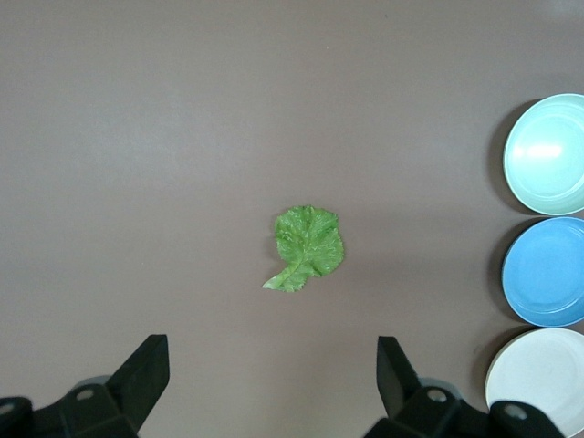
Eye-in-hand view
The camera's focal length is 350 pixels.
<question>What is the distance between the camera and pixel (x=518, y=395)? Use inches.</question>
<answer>25.8 inches</answer>
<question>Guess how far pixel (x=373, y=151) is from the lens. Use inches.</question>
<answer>23.5 inches</answer>
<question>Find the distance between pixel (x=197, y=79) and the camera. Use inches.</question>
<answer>22.5 inches</answer>
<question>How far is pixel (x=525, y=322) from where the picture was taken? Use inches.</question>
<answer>25.5 inches</answer>
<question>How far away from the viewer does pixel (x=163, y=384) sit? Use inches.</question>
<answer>5.8 inches</answer>
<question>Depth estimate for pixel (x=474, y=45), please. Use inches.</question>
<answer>22.8 inches</answer>
